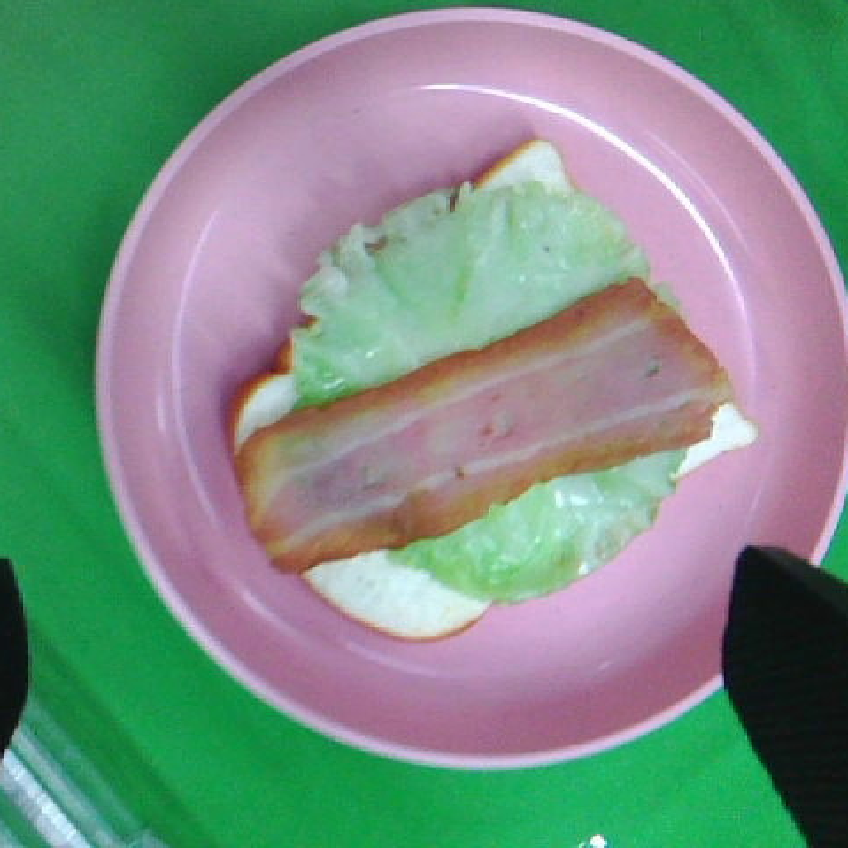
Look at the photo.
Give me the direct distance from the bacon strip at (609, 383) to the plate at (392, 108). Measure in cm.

9.7

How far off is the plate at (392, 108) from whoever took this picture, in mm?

246

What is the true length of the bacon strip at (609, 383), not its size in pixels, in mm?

132

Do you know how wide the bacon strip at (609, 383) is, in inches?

1.7

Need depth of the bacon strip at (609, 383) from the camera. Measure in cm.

23.8

